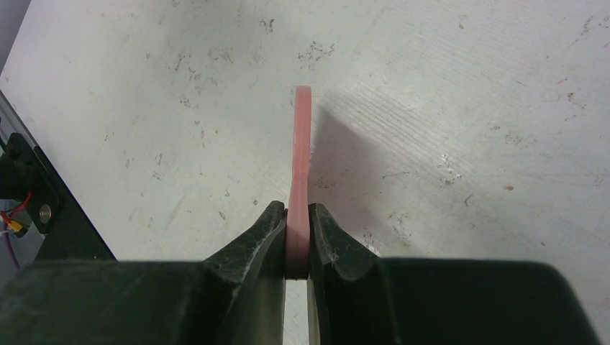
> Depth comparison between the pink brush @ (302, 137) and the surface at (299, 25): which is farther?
The surface at (299, 25).
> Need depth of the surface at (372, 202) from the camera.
The depth is 26.8 cm.
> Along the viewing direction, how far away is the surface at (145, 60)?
Approximately 41.4 cm.
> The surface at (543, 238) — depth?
21.4 cm from the camera.
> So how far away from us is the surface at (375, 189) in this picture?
Its depth is about 26.7 cm.
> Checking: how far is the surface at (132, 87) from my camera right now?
It's about 42.2 cm away.
